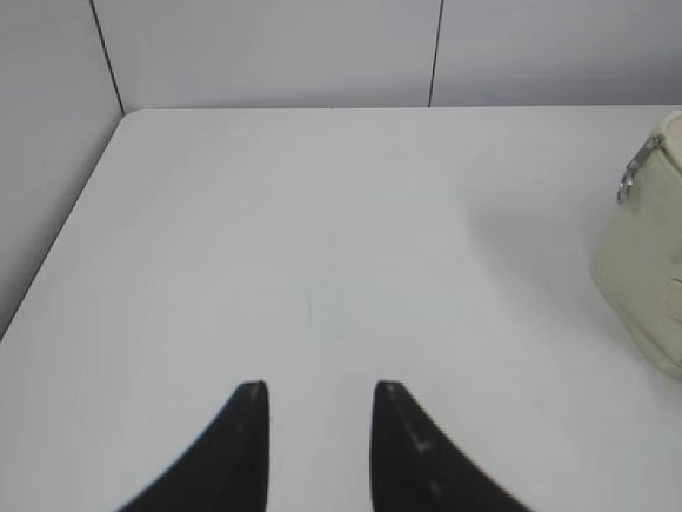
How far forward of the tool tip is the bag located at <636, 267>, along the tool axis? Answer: about 28.2 centimeters
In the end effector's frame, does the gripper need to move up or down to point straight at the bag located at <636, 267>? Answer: down
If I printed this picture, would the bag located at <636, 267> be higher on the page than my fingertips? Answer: yes
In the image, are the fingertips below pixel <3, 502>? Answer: no
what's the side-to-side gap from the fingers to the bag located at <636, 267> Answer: right 22.7 centimeters
